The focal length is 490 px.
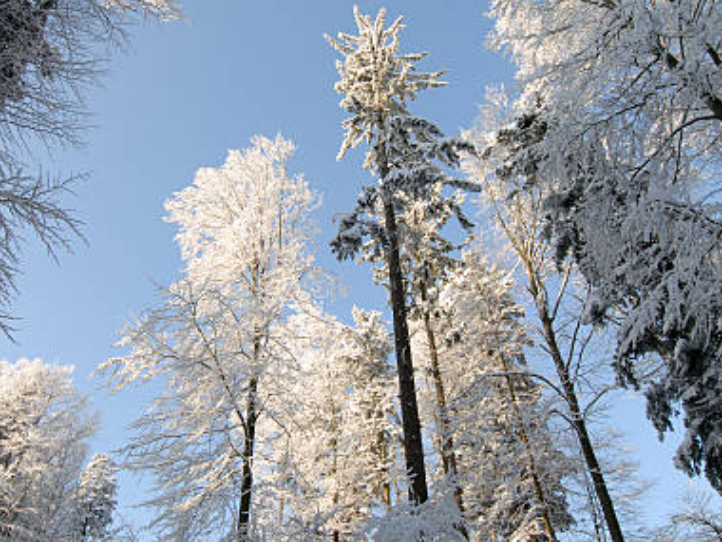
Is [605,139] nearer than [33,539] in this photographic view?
Yes

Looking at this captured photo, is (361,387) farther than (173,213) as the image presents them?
Yes

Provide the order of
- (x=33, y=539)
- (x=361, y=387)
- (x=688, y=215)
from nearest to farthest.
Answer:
(x=688, y=215), (x=33, y=539), (x=361, y=387)

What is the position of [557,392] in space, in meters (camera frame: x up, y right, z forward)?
(-1.84, 2.98, 7.98)

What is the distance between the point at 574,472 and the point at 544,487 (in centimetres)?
88

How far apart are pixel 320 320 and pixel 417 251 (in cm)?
285

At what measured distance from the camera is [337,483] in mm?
12574

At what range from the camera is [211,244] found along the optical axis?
32.9 ft

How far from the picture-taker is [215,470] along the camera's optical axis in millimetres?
8027

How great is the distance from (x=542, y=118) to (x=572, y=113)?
2.96 ft

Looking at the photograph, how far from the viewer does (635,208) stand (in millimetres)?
4668

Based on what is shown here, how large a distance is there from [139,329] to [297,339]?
2.71 m

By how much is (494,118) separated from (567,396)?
18.2ft

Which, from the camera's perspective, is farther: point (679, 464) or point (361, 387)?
point (361, 387)

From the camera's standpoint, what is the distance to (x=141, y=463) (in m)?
7.73

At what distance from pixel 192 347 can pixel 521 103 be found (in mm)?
7138

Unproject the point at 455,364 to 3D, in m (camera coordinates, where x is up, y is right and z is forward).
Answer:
(-2.23, 2.24, 12.44)

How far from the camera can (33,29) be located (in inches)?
195

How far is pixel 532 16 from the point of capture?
650cm

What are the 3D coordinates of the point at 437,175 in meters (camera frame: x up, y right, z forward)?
(1.73, 1.34, 8.81)

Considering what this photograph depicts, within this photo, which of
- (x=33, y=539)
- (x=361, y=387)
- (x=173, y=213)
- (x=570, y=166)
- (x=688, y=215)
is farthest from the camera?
(x=361, y=387)

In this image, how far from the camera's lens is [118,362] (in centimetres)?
850

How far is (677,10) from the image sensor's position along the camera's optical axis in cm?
431
